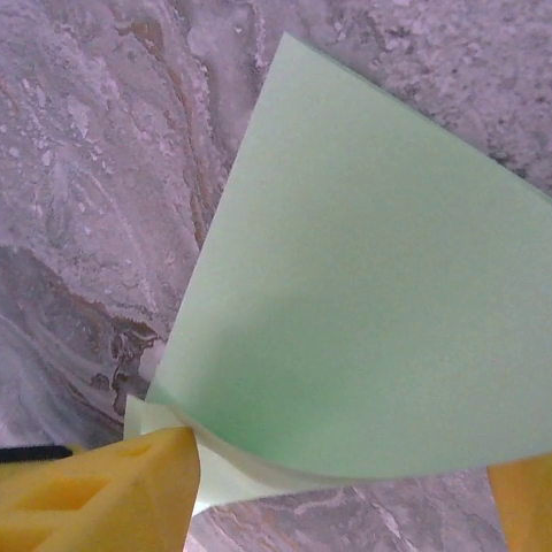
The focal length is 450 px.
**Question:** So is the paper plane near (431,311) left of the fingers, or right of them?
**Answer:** Right, as far as I can tell.

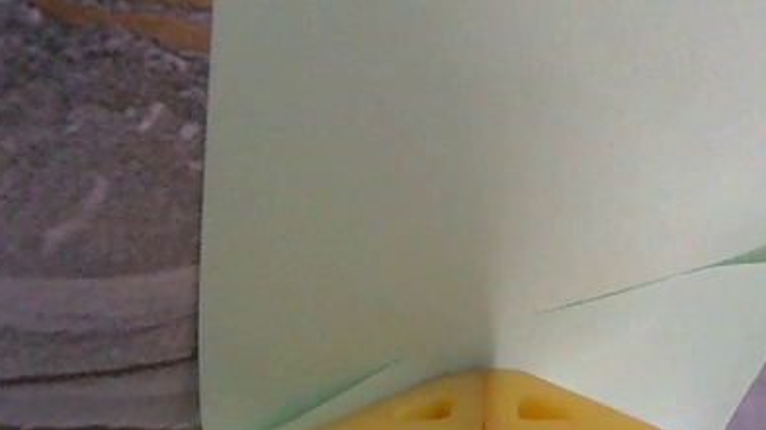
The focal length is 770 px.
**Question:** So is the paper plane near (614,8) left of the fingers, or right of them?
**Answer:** Right, as far as I can tell.

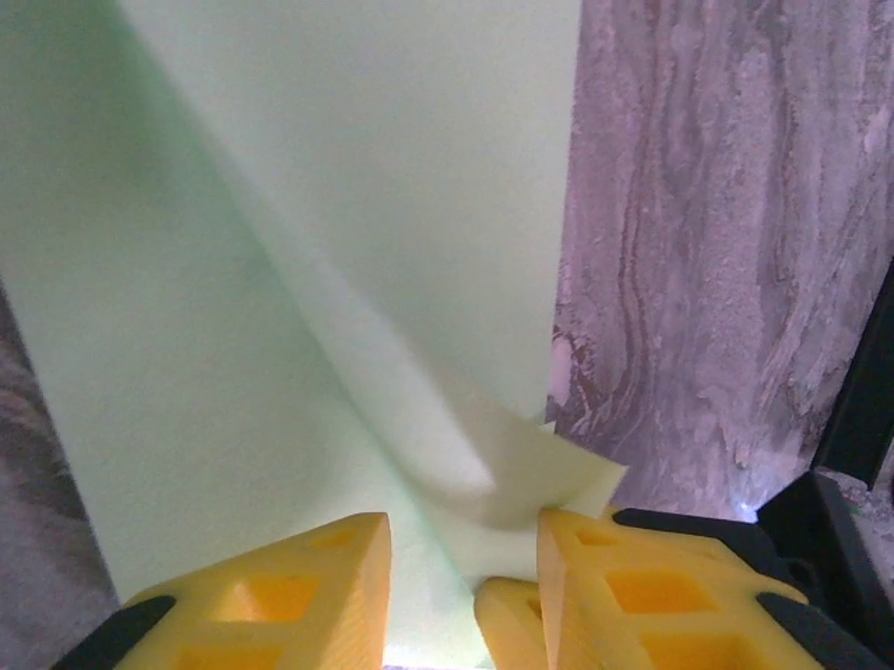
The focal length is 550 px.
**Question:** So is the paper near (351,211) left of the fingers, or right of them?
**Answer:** Left, as far as I can tell.

